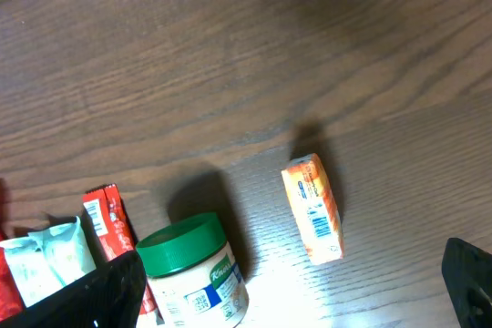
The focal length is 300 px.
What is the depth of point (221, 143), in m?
0.261
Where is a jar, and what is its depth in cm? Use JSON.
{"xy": [196, 281], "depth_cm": 20.9}
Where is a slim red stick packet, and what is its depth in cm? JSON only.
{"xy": [103, 205], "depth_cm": 26.8}
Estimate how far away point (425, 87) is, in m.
0.244
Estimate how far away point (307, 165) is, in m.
0.206
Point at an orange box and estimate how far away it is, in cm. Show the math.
Position in the image: (308, 188)
Edges: (294, 216), (334, 203)
Size in the image = √((334 - 294)² + (216 - 203)²) = 42 px
Physical size ≈ 3.0 cm
Distance = focal length · physical size / size in the image = 300 · 3.0 / 42 = 21.4 cm
